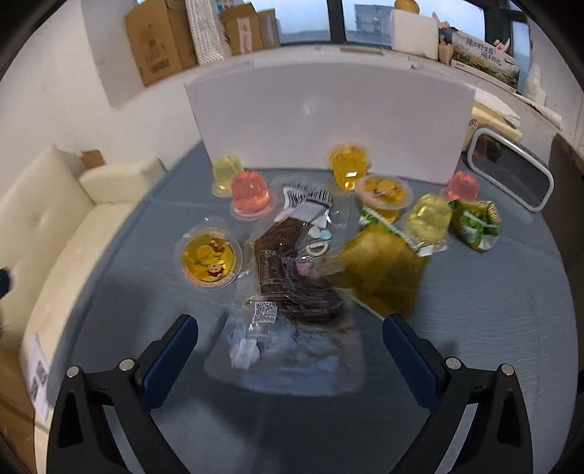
I need to know: is point (266, 121) nearer the camera than point (255, 314) is? Return a boolean. Answer: False
What's nearer the camera in this picture, point (311, 70) or point (208, 392)? Answer: Point (208, 392)
Where along the depth axis is point (395, 116), counting from the camera? Answer: 15.5 cm
Which has the larger distance to the camera, point (225, 268) or point (390, 279)? Answer: Point (225, 268)
How far off is point (255, 314) from point (266, 121)? Answer: 17.2 cm
Find the distance between point (208, 392) and point (395, 116). Answer: 25.3 cm
